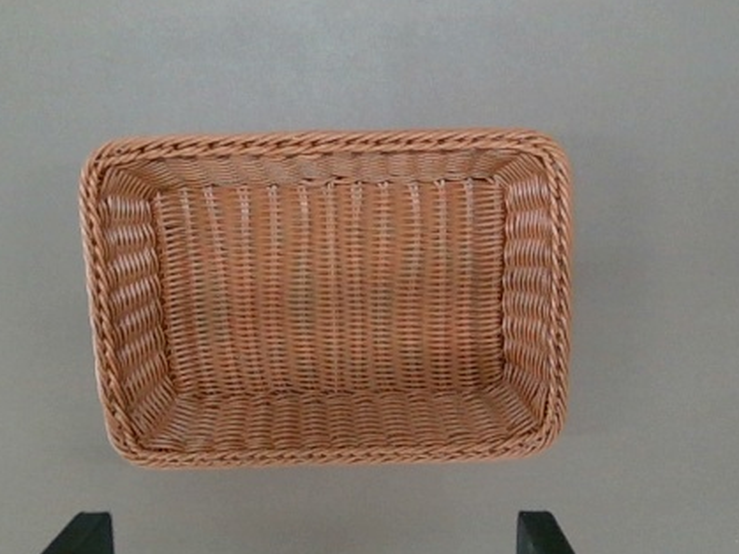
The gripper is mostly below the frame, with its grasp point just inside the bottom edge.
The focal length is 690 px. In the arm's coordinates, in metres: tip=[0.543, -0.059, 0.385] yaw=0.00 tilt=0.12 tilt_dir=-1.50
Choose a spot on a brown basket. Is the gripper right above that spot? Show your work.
Brown basket: pixel (316, 297)
Going straight down, the gripper lands at: (342, 247)
Offset right in the image: about -0.021 m
Offset up in the image: about -0.039 m
Image right, in the arm's axes = (cos(yaw), sin(yaw)) = (cos(0.00), sin(0.00)) = (1.000, 0.000)
Image up, in the arm's axes = (-sin(yaw), cos(yaw)) = (0.000, 1.000)
Move = offset right * image right + offset up * image up = -0.021 * (1.000, 0.000) + (-0.039) * (0.000, 1.000) = (-0.021, -0.039) m
Target = tip + move = (0.543, -0.059) + (-0.021, -0.039) = (0.522, -0.098) m
Distance to move = sqrt((-0.021)^2 + (-0.039)^2) = 0.044 m
Lined up (within 0.02 m)? 0.044 >= 0.02, so no
